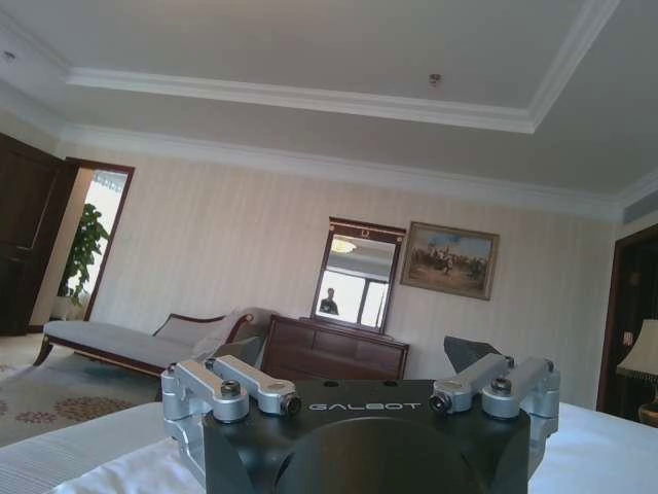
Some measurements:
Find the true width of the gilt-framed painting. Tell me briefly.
The width of the gilt-framed painting is 0.79 m.
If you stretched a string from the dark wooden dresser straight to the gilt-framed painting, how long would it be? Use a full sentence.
The segment joining the dark wooden dresser and the gilt-framed painting has a length of 1.37 m.
